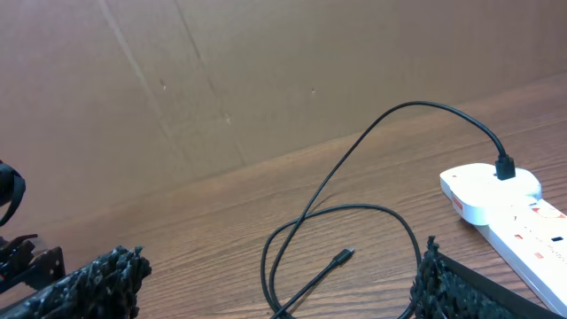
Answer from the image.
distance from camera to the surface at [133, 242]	52.8 centimetres
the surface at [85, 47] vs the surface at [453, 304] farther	the surface at [85, 47]
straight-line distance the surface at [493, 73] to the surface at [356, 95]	25.8 centimetres
